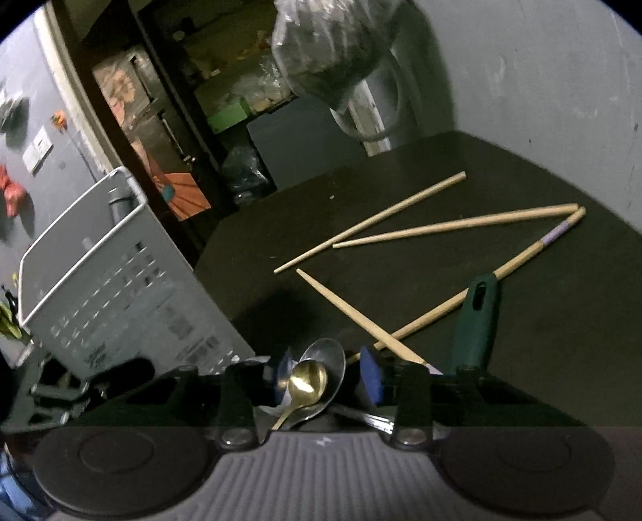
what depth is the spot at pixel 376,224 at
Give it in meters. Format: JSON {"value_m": 0.300}
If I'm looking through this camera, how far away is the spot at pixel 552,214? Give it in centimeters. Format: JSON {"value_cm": 19.6}
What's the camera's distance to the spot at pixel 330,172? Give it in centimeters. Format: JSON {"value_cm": 49.0}
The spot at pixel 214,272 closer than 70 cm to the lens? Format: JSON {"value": true}
